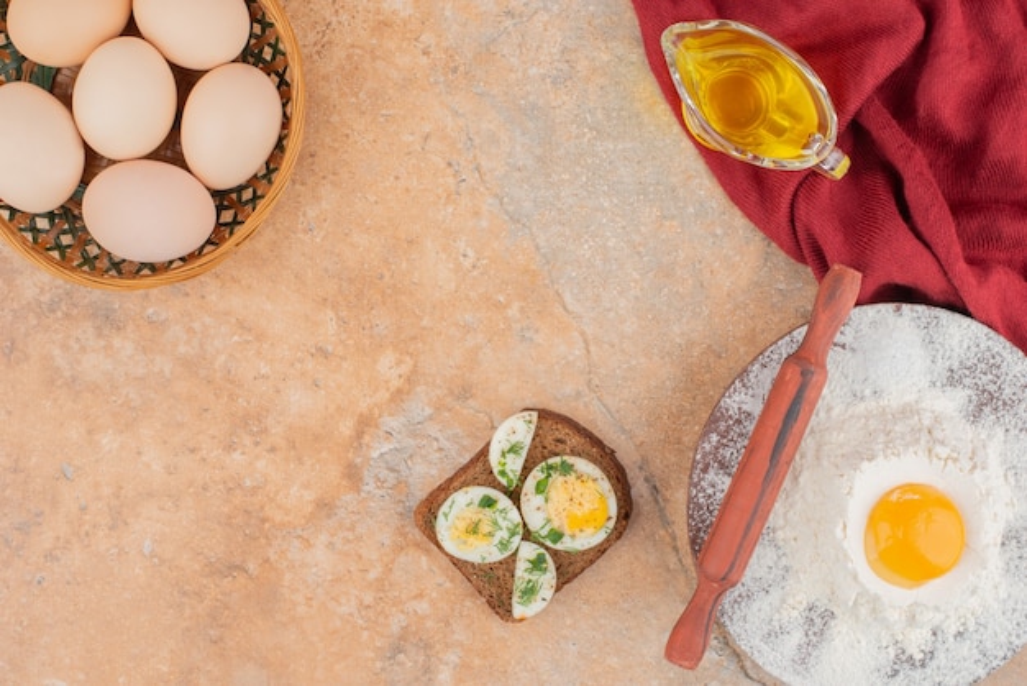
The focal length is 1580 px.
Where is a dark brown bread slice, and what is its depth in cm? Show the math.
Pixel: (538, 452)
Endpoints: (456, 567), (606, 445)
Size in pixels = sqrt((606 - 456)^2 + (567 - 445)^2) = 193 px
Physical size: about 9.1 cm
Distance from the camera = focal length * physical size / size in pixels = 1580 * 9.1 / 193 = 74.5 cm
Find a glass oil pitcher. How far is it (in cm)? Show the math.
Pixel: (752, 97)
Endpoints: (665, 30), (847, 169)
Size in pixels = sqrt((847 - 665)^2 + (169 - 30)^2) = 229 px
Physical size: about 10.2 cm
Distance from the camera = focal length * physical size / size in pixels = 1580 * 10.2 / 229 = 70.4 cm
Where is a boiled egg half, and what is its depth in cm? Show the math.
Pixel: (478, 525)
Endpoints: (435, 519), (522, 530)
Size in pixels = sqrt((522 - 435)^2 + (530 - 519)^2) = 88 px
Physical size: about 4.1 cm
Distance from the camera = focal length * physical size / size in pixels = 1580 * 4.1 / 88 = 73.6 cm
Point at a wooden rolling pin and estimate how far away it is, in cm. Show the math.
Pixel: (763, 468)
Endpoints: (678, 662), (848, 268)
Size in pixels = sqrt((848 - 678)^2 + (662 - 268)^2) = 429 px
Physical size: about 17.8 cm
Distance from the camera = focal length * physical size / size in pixels = 1580 * 17.8 / 429 = 65.6 cm
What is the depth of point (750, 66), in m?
0.707
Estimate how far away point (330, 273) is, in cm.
76.3
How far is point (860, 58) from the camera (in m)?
0.704
